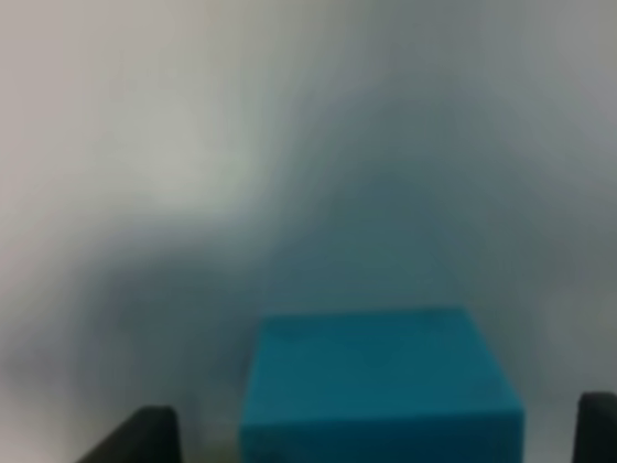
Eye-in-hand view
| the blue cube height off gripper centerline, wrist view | up 16mm |
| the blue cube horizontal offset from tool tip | right 1mm |
